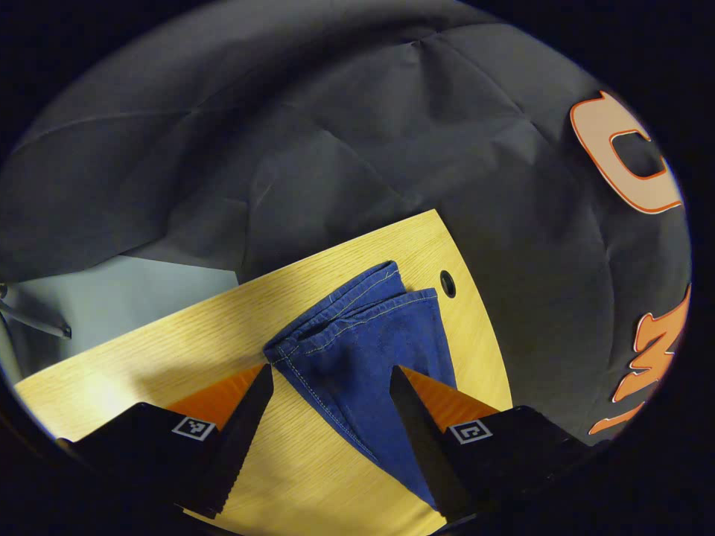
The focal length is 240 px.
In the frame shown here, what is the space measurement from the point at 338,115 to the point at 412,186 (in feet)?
0.77

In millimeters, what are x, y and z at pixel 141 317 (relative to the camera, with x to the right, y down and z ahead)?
(-658, 174, 494)

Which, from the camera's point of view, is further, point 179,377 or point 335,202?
point 335,202

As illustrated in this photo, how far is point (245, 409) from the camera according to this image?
0.08 meters

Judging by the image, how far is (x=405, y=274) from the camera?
32.9 cm

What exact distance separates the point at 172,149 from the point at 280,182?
25.3cm

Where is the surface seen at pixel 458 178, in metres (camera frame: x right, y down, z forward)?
(0.224, -0.220, 0.454)

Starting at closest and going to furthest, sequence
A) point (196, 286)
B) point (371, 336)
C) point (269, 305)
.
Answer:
point (269, 305)
point (371, 336)
point (196, 286)

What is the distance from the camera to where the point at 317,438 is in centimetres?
15.4

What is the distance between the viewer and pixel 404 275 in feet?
1.07

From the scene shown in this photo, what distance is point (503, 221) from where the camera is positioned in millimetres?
437

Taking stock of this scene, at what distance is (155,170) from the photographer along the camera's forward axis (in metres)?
0.28

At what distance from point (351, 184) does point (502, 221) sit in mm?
343

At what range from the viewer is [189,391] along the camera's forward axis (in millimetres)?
105

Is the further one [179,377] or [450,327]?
[450,327]

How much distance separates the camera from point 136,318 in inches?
18.85

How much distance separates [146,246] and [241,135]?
48.7 centimetres

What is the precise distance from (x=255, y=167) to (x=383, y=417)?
20.85 inches

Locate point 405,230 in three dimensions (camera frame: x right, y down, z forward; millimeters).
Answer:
(80, -70, 381)

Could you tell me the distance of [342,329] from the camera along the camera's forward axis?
199 mm

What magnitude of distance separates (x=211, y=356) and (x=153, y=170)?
40.4 cm

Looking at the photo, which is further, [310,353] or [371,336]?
[371,336]

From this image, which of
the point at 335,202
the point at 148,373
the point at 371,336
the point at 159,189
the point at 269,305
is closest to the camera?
the point at 148,373
